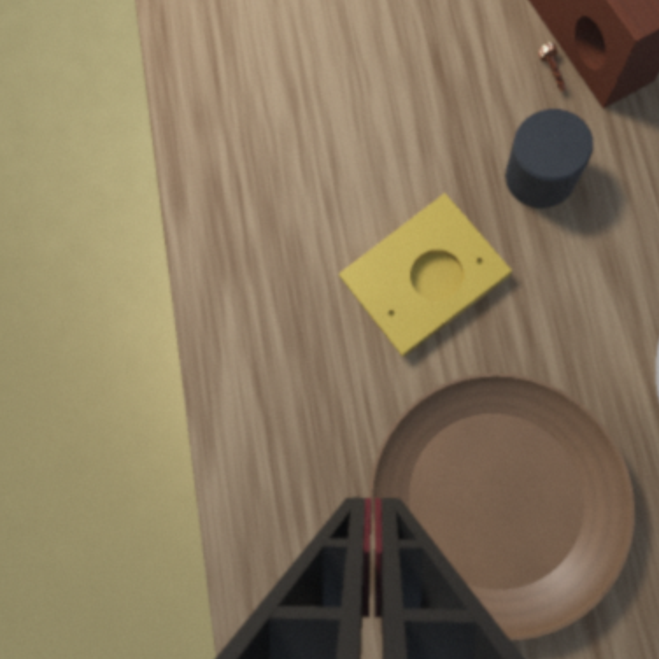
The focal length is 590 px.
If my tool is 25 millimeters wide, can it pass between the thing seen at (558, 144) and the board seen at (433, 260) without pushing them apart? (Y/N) Y
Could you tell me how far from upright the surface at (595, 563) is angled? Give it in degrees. about 52°
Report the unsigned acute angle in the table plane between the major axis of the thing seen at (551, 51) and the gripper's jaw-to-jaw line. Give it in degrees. about 72°
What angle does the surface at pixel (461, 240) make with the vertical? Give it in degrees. about 90°
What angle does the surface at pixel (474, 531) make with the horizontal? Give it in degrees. about 0°
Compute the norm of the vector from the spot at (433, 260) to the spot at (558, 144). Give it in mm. about 99 millimeters
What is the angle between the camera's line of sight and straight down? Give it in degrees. about 15°
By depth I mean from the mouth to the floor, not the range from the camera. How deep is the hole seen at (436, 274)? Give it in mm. about 8 millimeters
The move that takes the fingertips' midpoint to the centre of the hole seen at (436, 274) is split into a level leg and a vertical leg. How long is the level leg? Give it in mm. about 132 millimeters
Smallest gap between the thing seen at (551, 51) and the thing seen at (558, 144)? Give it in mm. about 35 millimeters
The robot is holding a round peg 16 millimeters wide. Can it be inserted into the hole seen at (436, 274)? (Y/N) Y
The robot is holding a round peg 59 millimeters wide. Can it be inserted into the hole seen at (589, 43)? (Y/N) N
